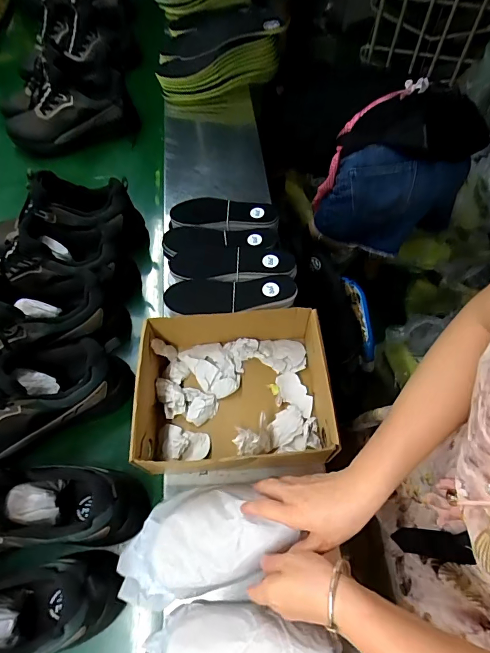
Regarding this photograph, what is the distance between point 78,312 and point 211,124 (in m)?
0.734

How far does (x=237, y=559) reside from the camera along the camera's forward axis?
1.487ft

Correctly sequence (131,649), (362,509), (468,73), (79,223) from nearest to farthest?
1. (362,509)
2. (131,649)
3. (79,223)
4. (468,73)

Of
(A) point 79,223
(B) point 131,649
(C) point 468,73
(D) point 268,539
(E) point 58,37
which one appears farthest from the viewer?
(C) point 468,73

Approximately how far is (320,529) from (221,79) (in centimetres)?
101.4

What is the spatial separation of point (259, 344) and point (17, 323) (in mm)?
374

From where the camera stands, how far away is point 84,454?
0.610 meters

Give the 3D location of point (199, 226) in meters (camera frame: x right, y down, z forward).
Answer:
(-0.088, -0.192, 0.739)

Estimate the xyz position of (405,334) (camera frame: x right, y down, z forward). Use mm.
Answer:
(513, 24, 1230)

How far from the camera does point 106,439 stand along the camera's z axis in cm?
61.3

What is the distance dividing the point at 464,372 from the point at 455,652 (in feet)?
0.728

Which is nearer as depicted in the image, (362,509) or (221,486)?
(362,509)

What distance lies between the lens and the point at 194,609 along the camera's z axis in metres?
0.459

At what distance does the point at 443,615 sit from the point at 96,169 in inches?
44.07

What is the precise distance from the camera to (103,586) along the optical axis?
18.18 inches

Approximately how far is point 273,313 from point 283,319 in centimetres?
2.6

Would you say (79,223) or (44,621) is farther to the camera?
(79,223)

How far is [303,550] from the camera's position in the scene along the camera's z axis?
399mm

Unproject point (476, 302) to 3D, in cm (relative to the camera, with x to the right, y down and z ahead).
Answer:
(21.2, -2.2, 35.3)

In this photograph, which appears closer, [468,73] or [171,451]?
[171,451]

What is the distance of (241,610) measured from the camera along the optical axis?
0.450 metres

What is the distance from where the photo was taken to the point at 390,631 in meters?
0.311

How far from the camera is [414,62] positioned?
1.637m
